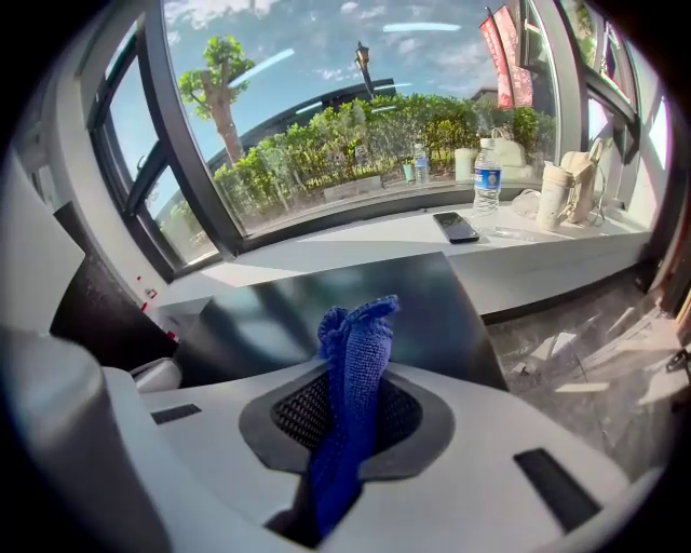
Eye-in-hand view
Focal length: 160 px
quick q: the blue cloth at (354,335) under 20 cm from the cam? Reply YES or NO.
YES
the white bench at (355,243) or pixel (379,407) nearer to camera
pixel (379,407)
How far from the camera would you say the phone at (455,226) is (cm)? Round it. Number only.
39
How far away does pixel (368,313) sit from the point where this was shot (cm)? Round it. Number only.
8
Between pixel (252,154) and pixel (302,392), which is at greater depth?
pixel (252,154)
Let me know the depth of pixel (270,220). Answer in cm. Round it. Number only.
72
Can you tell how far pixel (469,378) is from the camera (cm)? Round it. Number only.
9
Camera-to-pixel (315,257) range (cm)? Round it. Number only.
48
